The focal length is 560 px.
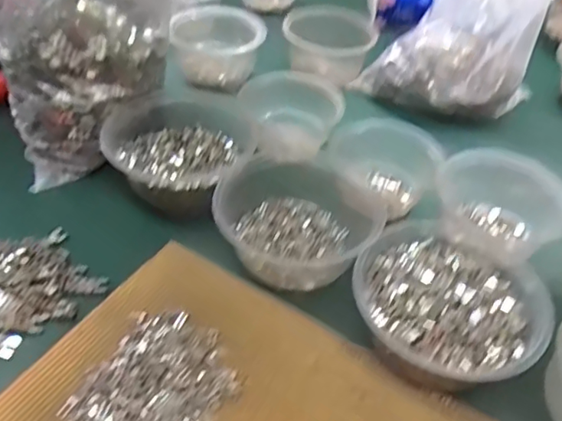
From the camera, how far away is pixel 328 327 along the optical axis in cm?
43.4

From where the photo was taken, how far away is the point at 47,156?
20.75 inches

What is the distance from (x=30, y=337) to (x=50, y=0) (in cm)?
27.2

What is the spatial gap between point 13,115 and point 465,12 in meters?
0.459

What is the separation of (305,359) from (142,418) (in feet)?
0.393

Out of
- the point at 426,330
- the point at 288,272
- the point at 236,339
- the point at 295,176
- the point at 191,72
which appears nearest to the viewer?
the point at 426,330

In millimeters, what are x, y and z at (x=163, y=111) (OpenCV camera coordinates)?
(-126, -106, 603)

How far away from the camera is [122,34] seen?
1.612 feet

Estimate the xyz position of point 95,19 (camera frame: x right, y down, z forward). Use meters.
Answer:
(-0.163, -0.167, 0.491)

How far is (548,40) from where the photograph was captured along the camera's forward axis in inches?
30.70

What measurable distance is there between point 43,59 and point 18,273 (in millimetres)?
178

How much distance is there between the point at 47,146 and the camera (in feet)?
1.698

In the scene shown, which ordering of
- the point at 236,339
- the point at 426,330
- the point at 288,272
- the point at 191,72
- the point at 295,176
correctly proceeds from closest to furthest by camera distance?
the point at 426,330
the point at 236,339
the point at 288,272
the point at 295,176
the point at 191,72

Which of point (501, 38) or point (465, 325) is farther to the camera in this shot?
point (501, 38)

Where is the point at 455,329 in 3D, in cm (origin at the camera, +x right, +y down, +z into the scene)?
(11.7, 8.0, 37.6)

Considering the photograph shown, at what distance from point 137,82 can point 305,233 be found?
20.7 cm

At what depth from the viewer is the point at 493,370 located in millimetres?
368

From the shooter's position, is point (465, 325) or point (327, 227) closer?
point (465, 325)

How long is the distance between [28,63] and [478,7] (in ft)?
1.425

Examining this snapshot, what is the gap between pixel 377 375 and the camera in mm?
405

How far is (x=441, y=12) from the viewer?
0.626m

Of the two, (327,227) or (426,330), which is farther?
(327,227)

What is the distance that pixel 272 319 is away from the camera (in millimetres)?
435
